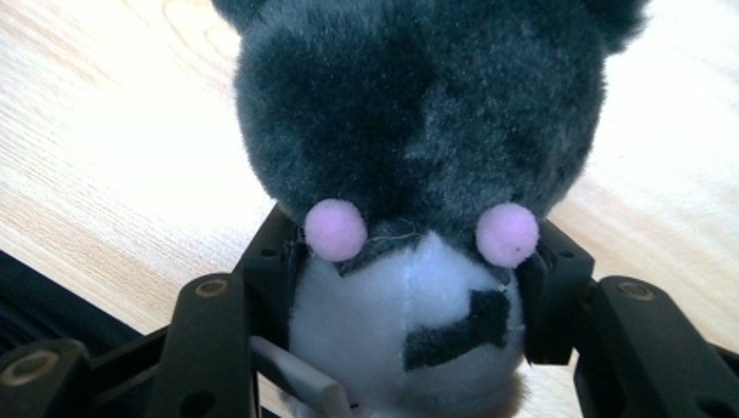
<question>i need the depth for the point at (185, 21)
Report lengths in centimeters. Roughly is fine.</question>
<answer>approx. 16 cm</answer>
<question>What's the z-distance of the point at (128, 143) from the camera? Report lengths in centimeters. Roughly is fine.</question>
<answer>approx. 17 cm</answer>
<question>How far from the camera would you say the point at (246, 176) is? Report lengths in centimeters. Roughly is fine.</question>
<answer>approx. 17 cm</answer>
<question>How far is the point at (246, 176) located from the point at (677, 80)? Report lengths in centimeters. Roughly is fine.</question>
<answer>approx. 18 cm</answer>
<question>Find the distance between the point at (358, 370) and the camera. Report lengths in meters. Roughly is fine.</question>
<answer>approx. 0.07 m</answer>
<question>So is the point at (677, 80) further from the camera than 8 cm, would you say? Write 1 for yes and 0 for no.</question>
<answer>1</answer>
